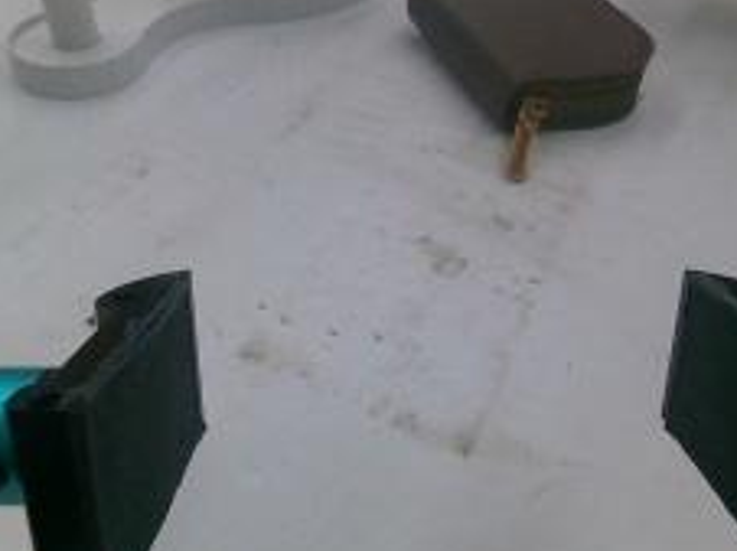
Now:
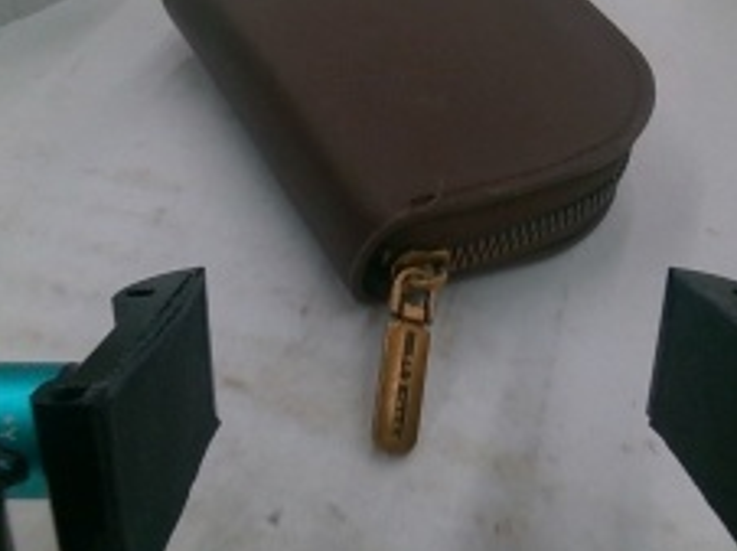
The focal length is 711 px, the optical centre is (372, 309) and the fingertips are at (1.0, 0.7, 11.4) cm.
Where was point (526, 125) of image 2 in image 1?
[588, 54]
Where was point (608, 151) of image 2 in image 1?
[628, 67]
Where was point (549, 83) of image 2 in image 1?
[600, 40]
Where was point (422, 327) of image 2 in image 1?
[531, 134]
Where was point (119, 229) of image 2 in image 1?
[384, 97]
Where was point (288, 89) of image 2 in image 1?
[475, 34]
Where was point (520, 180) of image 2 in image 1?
[582, 73]
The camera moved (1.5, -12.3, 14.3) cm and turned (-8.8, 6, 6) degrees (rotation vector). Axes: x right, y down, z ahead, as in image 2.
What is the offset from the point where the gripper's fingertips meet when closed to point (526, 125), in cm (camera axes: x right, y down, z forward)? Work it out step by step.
Same point in image 1: (588, 54)
Lens distortion: small
Corrected for the turn = (588, 54) rotated by (8.8, -6, -6) degrees = (487, -88)
Disparity in y = -88 − 125 = -213 px
Pixels from centre = -88 − 309 = -397 px
Depth = (focal length × move down − pixels from centre × move ahead) ÷ disparity = (711 × (-12.3) − (-397) × 14.3) ÷ (-213) = (-8745.3 − (-5677.1)) ÷ (-213) = -3068.2 ÷ (-213) = 14.4 cm
Right of the camera = (x − centre x) × depth ÷ focal length = (526 − 372) × 14.4 ÷ 711 = 3.1 cm
Down from the camera = (y − centre y) × depth ÷ focal length = (125 − 309) × 14.4 ÷ 711 = -3.7 cm
From the fingertips = (right, down, depth) − fingertips = (3.1, -3.7, 14.4) − (1.0, 0.7, 11.4) = (2.1, -4.4, 3.0) cm
Would closing now pinch that exact spot? no
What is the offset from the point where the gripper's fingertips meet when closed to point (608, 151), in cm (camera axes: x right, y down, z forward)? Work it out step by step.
Same point in image 1: (628, 67)
Lens distortion: small
Corrected for the turn = (628, 67) rotated by (8.8, -6, -6) degrees = (528, -76)
Disparity in y = -76 − 151 = -227 px
Pixels from centre = -76 − 309 = -385 px
Depth = (focal length × move down − pixels from centre × move ahead) ÷ disparity = (711 × (-12.3) − (-385) × 14.3) ÷ (-227) = (-8745.3 − (-5505.5)) ÷ (-227) = -3239.8 ÷ (-227) = 14.3 cm
Right of the camera = (x − centre x) × depth ÷ focal length = (608 − 372) × 14.3 ÷ 711 = 4.7 cm
Down from the camera = (y − centre y) × depth ÷ focal length = (151 − 309) × 14.3 ÷ 711 = -3.2 cm
From the fingertips = (right, down, depth) − fingertips = (4.7, -3.2, 14.3) − (1.0, 0.7, 11.4) = (3.7, -3.9, 2.9) cm
Would closing now pinch that exact spot? no
